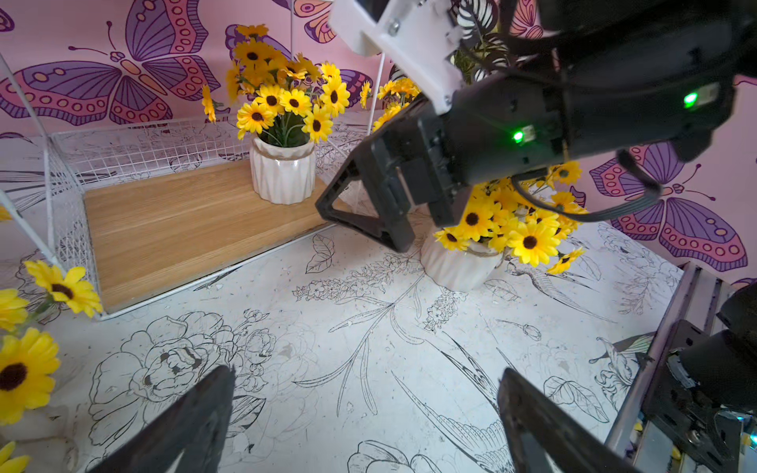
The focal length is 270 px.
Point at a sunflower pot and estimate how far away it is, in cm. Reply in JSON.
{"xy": [282, 168], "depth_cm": 34.4}
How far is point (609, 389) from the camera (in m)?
0.287
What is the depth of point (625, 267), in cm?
44.5
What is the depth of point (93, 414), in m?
0.198
